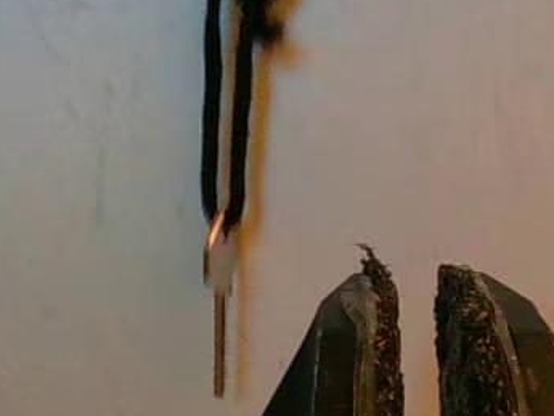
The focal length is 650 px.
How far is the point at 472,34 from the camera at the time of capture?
0.438ft

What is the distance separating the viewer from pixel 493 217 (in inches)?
5.39

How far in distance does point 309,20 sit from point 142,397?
100 mm

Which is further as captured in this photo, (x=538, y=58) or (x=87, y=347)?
(x=87, y=347)

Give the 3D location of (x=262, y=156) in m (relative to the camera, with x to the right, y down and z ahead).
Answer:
(-0.003, -0.012, 0.150)

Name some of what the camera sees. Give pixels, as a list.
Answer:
- cord [243,76]

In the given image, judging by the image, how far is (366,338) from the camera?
0.082m

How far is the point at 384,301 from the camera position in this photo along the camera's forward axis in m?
0.091

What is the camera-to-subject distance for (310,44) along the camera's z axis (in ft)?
0.470

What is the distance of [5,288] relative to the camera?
0.172 m

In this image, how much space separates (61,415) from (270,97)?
3.90 inches

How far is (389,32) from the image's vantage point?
138mm

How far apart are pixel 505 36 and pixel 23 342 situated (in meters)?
0.138

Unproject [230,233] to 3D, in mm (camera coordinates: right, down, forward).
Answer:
(-11, 6, 155)

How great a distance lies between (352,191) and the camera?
145 mm

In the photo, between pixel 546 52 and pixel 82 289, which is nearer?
pixel 546 52
